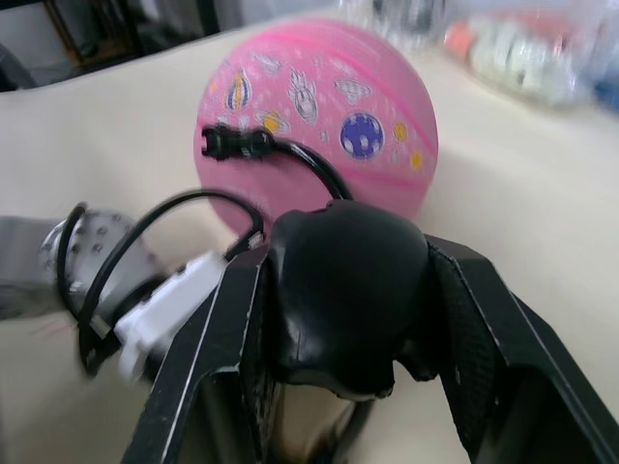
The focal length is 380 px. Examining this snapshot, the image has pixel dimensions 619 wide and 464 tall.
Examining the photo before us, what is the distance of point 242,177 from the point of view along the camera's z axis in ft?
0.72

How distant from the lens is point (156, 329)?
6.66 inches

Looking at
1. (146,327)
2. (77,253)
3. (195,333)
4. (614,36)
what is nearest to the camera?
(195,333)

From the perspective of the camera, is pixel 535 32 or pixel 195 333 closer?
pixel 195 333

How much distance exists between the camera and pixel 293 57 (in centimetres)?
22.0

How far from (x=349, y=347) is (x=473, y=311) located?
0.02 metres

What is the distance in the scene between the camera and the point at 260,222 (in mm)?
210

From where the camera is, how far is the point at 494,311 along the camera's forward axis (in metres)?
0.06

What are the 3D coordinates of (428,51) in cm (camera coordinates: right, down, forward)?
(19.5, -28.9, 61.3)

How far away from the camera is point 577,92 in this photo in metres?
0.44

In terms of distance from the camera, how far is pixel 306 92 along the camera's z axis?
0.21 metres

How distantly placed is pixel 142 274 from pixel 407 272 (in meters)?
0.18

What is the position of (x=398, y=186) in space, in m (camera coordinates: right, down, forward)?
(0.056, -0.026, 0.236)

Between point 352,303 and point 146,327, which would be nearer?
point 352,303

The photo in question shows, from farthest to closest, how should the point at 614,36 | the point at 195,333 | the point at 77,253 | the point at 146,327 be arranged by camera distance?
the point at 614,36 → the point at 77,253 → the point at 146,327 → the point at 195,333

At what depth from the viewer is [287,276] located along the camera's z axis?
72mm

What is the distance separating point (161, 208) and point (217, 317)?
6.35 inches

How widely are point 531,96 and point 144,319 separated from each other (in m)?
0.50

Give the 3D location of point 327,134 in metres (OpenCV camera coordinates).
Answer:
(0.010, -0.052, 0.211)

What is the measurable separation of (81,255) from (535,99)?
51.4 centimetres

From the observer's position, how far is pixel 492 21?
532 millimetres
